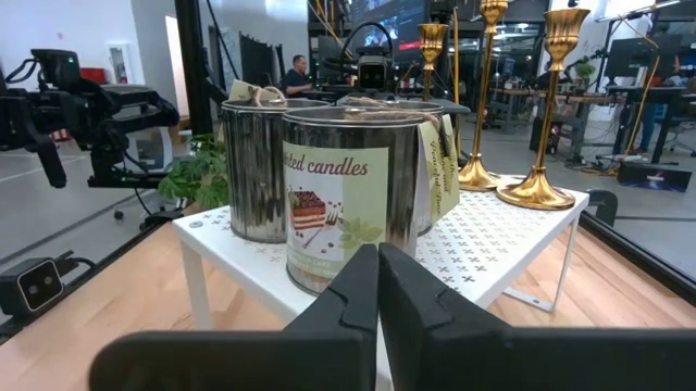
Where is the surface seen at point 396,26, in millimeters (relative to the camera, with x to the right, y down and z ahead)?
(167, -551, 1136)

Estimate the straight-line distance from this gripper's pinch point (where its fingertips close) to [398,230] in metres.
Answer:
0.062

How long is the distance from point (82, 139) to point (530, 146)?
5.424m

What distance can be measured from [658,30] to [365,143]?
495.1cm

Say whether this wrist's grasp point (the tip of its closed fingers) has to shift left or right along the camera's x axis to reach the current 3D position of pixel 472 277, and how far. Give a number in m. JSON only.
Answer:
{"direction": "right", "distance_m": 0.062}

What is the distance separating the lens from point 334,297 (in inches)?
2.76

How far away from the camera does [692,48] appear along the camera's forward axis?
3.372 m

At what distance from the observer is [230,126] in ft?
0.725

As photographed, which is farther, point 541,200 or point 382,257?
point 541,200

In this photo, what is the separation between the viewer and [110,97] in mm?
735

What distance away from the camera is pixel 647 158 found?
3.658 m

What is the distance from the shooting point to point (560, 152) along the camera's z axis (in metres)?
4.614

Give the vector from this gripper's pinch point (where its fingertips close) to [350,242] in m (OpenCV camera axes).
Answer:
(-0.008, 0.003, 0.055)

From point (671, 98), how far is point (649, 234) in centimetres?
181.1

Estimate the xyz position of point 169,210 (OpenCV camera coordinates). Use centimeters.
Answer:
(-33.3, 2.5, 66.7)

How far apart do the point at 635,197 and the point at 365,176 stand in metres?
4.214

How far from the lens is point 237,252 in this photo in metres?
0.226

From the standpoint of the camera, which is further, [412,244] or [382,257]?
[412,244]

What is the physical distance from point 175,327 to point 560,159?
16.744ft

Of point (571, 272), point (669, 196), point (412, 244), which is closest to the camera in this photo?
point (412, 244)

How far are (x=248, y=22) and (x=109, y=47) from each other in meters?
1.791

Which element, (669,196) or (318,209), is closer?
(318,209)

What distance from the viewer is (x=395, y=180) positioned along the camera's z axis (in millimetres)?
160

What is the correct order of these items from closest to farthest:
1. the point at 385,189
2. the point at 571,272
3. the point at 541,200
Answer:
the point at 385,189
the point at 541,200
the point at 571,272

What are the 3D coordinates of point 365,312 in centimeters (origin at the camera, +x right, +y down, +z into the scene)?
(0.4, 2.1, 6.5)

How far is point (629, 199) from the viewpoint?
3.299m

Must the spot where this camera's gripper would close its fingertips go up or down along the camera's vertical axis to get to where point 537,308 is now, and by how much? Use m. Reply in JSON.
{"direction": "down", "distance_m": 0.107}
